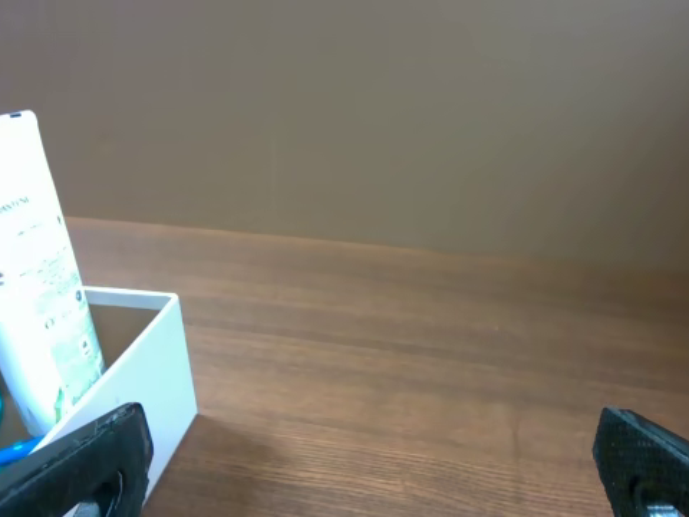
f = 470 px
point-to-point distance pixel (x=135, y=470)–the tube located at (x=17, y=236): 21 cm.
depth excess of pixel (x=322, y=356) over the tube located at (x=17, y=236): 17 cm.
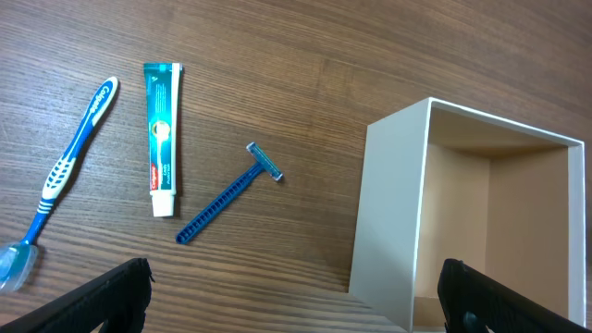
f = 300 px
point-to-point distance the blue toothbrush located at (x=68, y=158)–the teal toothpaste tube located at (x=163, y=137): 8 cm.
